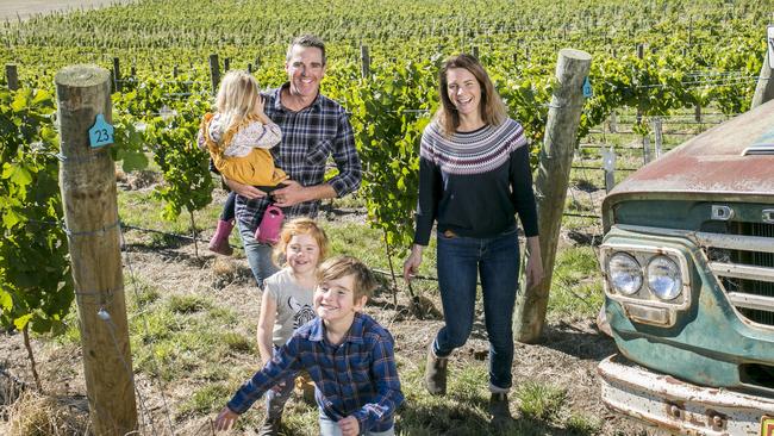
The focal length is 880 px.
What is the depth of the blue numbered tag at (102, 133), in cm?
332.6
